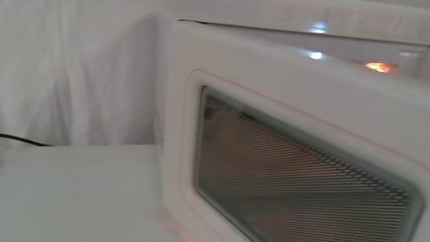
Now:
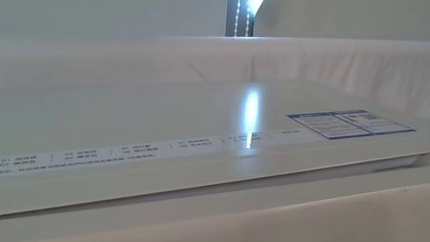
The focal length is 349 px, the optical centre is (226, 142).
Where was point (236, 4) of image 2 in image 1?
out of view
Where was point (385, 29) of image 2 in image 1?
out of view
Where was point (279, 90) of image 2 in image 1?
[346, 28]
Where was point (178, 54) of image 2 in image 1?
[279, 1]
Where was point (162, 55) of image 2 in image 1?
[269, 0]
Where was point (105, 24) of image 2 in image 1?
out of view
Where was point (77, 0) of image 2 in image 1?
out of view
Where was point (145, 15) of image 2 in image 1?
out of view
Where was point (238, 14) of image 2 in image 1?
out of view
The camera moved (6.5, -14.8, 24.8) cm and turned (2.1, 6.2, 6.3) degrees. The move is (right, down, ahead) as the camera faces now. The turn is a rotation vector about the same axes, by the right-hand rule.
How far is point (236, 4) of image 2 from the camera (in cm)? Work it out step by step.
Same point in image 1: out of view, so can't triangulate
Estimated depth ≈ 72.4 cm
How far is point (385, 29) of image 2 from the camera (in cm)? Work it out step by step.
Same point in image 1: out of view, so can't triangulate
Estimated depth ≈ 89.6 cm
